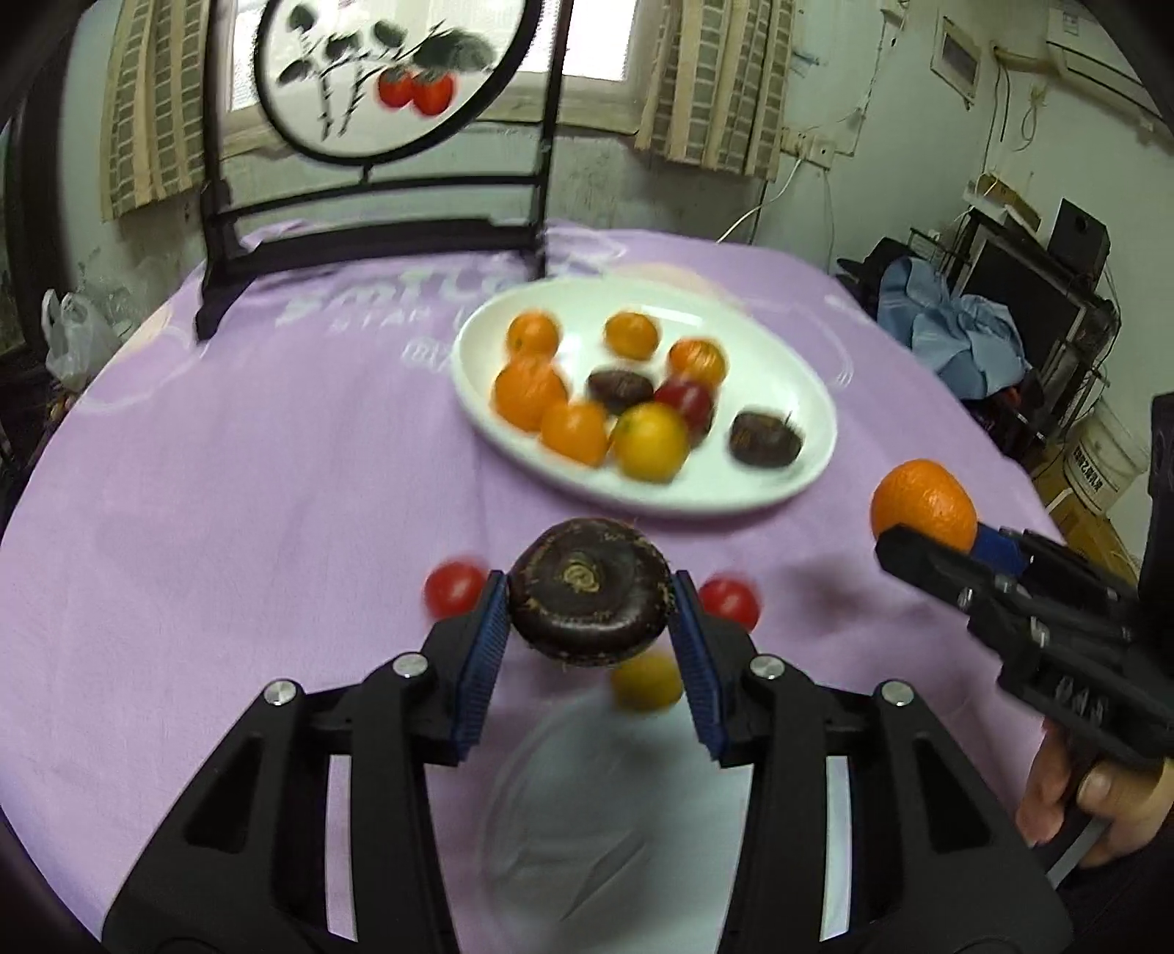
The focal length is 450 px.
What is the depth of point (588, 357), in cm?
32.2
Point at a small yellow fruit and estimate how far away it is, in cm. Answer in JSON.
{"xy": [645, 682], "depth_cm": 15.2}
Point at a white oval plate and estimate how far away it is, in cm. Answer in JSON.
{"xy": [807, 397], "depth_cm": 29.6}
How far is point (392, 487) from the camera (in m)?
0.216
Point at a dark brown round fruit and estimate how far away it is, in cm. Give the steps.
Position in the image: (590, 599)
Opposite edges: (511, 592), (670, 592)
Apparent size = 670 - 511 = 159 px
Physical size ≈ 3.9 cm
Depth = focal length * physical size / apparent size = 450 * 3.9 / 159 = 11.0 cm
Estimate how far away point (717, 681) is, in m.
0.075
